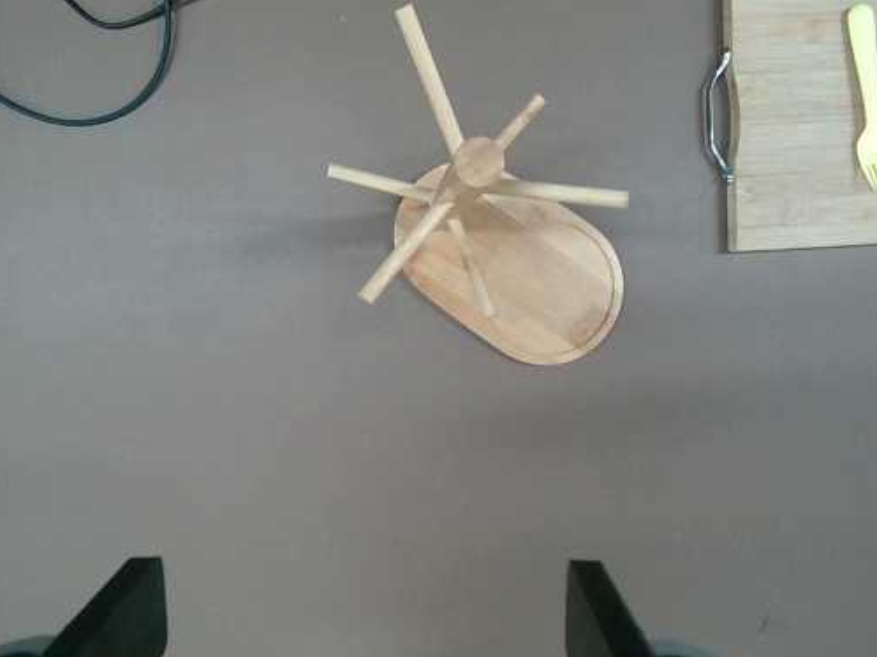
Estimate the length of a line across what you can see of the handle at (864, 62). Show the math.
Physical size ≈ 10.3 cm
Edge pixels: (858, 4), (872, 125)
Size in pixels = √((872 - 858)² + (125 - 4)²) = 122 px
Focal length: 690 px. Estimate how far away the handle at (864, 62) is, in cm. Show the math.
Depth = focal length · physical size / size in pixels = 690 · 10.3 / 122 = 58.3 cm
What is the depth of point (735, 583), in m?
0.649
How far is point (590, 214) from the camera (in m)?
0.614
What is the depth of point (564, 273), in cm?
60.9
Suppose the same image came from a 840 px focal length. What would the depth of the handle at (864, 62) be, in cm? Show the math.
Depth = focal length · physical size / size in pixels = 840 · 10.3 / 122 = 70.9 cm
